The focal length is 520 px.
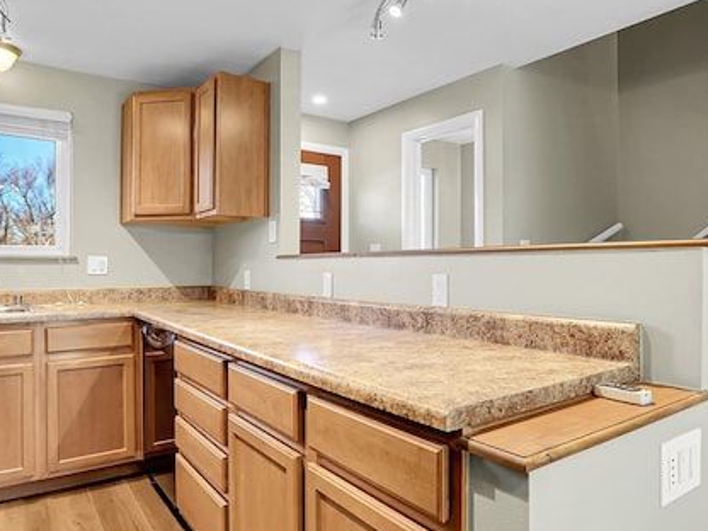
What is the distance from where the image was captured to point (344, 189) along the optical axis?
14.9 feet

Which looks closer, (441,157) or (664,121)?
(664,121)

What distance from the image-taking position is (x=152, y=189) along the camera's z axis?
3159 millimetres

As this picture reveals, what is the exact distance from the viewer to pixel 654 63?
3.85 m

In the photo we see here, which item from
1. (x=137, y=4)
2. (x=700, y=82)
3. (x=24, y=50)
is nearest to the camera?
(x=137, y=4)

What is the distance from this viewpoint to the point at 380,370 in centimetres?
119

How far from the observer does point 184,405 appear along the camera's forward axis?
1994 mm

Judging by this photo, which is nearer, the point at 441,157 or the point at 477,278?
the point at 477,278

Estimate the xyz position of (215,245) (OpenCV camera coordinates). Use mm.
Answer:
(-989, -133, 3706)

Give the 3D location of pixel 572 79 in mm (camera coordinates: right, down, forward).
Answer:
(1534, -1299, 3647)

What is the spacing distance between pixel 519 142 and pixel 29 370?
9.97 feet

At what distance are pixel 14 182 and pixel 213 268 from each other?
1.28 m

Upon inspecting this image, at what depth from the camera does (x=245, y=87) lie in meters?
2.94

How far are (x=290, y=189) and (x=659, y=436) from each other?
7.46ft

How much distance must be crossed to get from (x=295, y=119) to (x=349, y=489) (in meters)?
2.30

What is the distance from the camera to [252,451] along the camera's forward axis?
1.48 metres

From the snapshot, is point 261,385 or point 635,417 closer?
point 635,417

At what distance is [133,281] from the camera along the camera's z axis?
11.2 feet

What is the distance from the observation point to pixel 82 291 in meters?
3.24

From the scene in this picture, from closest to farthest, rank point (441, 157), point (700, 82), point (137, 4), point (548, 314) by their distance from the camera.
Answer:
1. point (548, 314)
2. point (137, 4)
3. point (700, 82)
4. point (441, 157)

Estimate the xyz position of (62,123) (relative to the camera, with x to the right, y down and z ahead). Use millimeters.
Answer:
(-1770, -856, 3191)

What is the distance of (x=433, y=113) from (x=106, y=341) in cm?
259

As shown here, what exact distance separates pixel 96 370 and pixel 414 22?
243 centimetres
